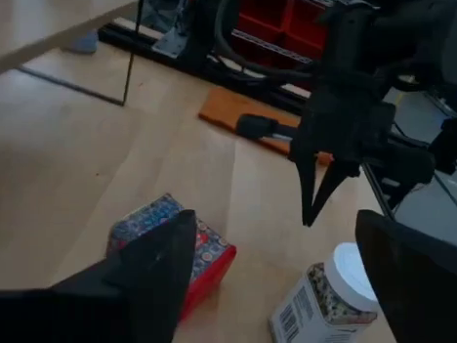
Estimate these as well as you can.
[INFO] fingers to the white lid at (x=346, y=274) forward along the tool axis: 7 cm
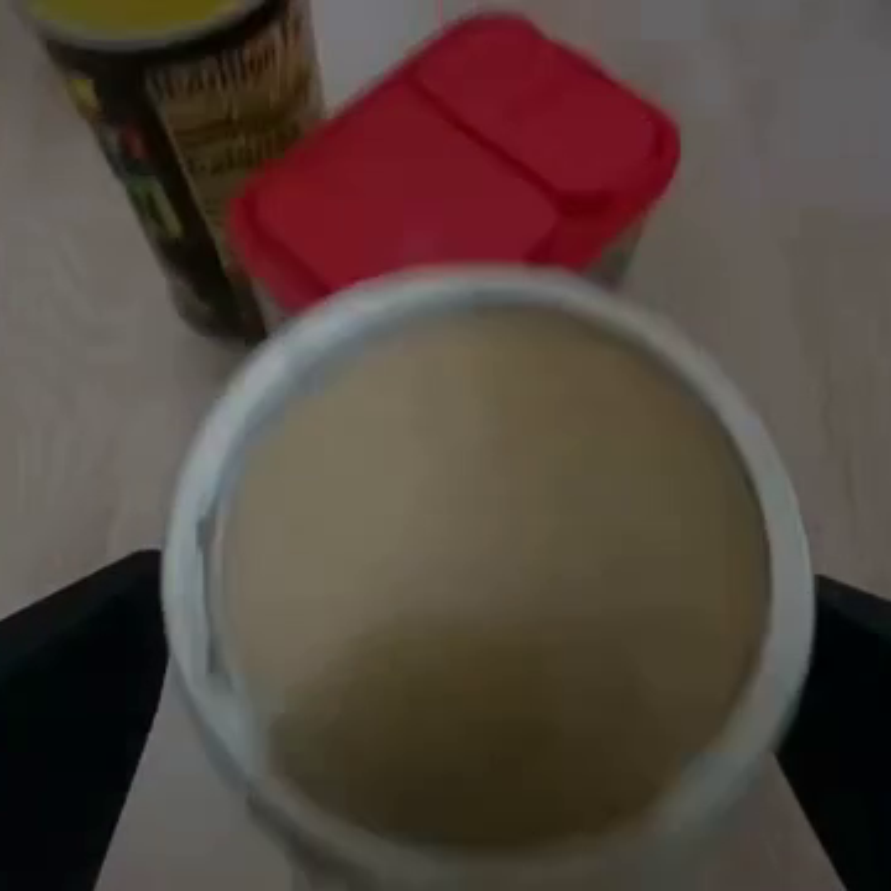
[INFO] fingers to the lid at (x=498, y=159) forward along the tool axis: 4 cm
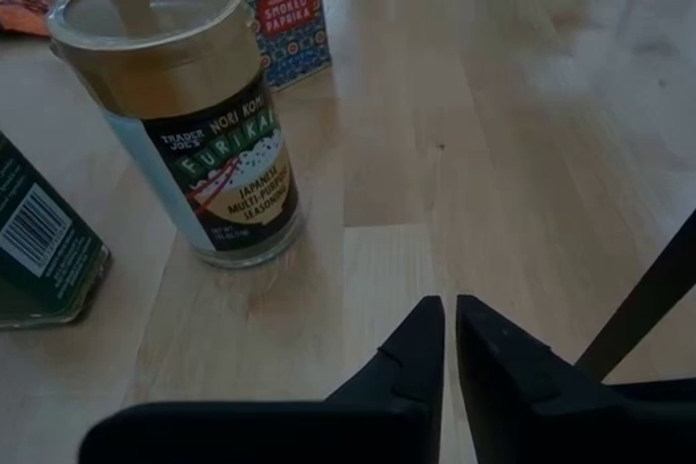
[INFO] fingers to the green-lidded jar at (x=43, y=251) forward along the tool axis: 6 cm
